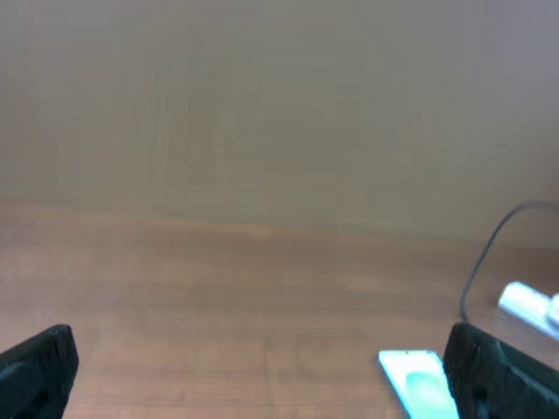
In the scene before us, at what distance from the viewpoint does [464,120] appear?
0.65 meters

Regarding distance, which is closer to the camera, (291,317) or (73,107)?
(291,317)

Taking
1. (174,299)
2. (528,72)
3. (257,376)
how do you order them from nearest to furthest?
(257,376), (174,299), (528,72)

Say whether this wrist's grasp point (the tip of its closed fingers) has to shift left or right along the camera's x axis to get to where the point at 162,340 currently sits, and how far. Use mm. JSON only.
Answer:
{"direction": "left", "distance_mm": 111}

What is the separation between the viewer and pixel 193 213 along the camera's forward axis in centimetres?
64.7

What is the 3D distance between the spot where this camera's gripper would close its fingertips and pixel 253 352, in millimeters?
304

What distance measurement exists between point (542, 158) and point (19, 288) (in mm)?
840

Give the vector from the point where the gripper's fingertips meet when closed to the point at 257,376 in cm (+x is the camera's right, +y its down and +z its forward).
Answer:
(-1.5, 12.1, 25.4)

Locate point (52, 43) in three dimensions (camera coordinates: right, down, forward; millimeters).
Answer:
(-319, -234, 514)

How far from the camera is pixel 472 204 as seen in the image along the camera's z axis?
28.33 inches

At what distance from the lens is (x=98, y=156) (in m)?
0.59

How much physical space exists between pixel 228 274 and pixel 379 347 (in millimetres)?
206

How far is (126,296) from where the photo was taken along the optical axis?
421 mm

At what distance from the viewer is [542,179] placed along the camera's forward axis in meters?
0.72

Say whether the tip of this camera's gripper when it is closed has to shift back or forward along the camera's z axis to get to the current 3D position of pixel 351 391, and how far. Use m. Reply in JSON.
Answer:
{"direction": "forward", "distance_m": 0.258}

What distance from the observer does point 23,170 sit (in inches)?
22.72

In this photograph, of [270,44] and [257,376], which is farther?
[270,44]

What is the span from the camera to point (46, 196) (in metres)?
0.60

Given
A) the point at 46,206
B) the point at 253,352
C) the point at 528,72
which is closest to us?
the point at 253,352

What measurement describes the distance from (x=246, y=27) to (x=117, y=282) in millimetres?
391

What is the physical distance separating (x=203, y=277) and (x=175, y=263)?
48 mm

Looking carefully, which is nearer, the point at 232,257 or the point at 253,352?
the point at 253,352

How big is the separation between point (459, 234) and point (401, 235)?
4.80 inches

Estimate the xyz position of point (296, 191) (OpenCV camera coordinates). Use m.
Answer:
(0.029, -0.031, 0.658)

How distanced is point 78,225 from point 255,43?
1.237 ft

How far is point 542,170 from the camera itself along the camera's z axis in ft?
2.33

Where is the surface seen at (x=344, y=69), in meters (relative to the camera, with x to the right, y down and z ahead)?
(0.099, -0.216, 0.585)
